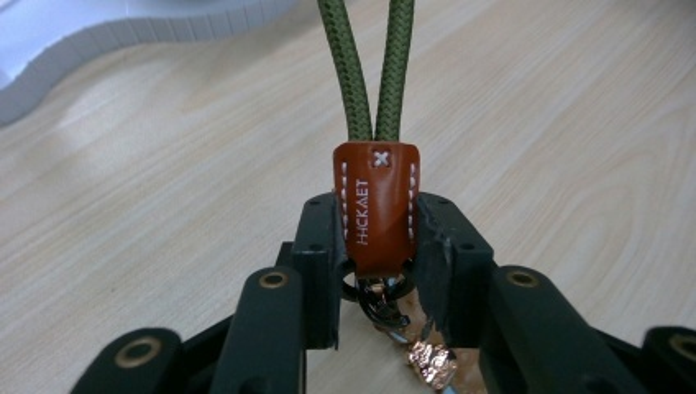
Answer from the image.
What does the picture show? A dark robotic gripper holds a brown leather tag on a green cord, with a shiny coppery piece hanging below, over a pale wood-grain surface.
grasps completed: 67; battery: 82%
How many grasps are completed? 67 grasps
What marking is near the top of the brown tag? It has a white stitched X.
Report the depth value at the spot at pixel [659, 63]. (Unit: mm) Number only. 211
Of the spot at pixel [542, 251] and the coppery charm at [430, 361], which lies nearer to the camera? coppery charm at [430, 361]
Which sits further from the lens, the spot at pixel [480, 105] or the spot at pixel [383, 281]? spot at pixel [480, 105]
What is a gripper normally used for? It is used for grasping and holding objects.
